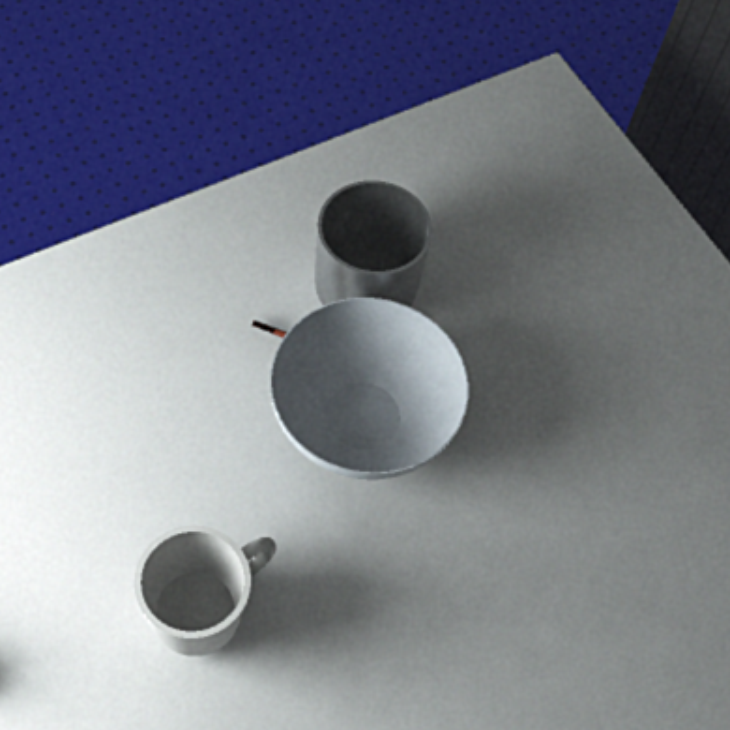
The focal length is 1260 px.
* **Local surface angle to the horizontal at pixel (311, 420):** 35°
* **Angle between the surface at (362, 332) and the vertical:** 40°
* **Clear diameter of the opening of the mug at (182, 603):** 0.070 m
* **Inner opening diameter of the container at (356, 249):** 0.085 m
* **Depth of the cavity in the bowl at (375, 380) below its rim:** 0.057 m
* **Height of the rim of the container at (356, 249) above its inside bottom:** 0.081 m
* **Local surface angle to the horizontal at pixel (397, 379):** 34°
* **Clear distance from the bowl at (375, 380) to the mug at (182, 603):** 0.066 m
